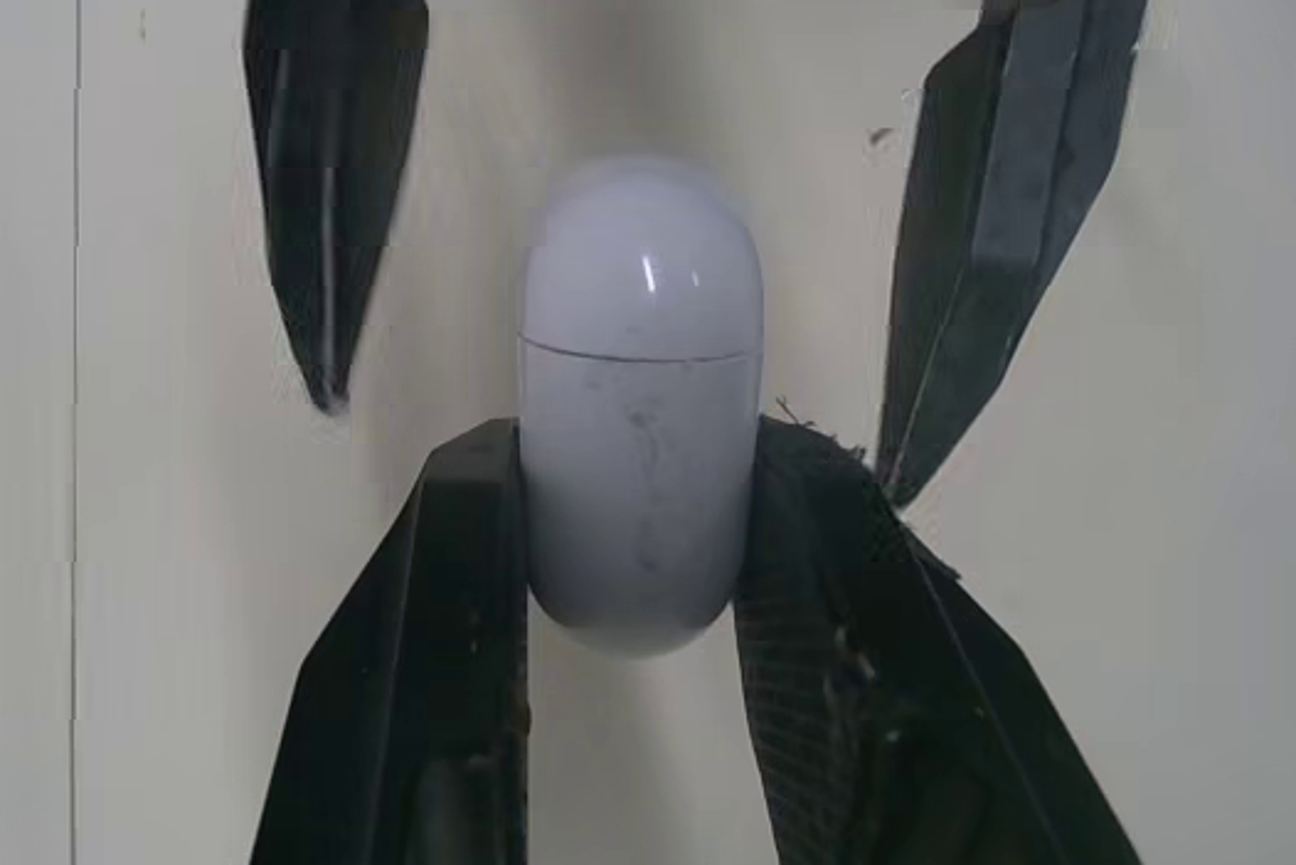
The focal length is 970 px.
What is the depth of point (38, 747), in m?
0.23
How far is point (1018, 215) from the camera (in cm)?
9.1
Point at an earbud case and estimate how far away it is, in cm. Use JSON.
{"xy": [644, 417], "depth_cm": 7.6}
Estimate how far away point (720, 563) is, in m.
0.08
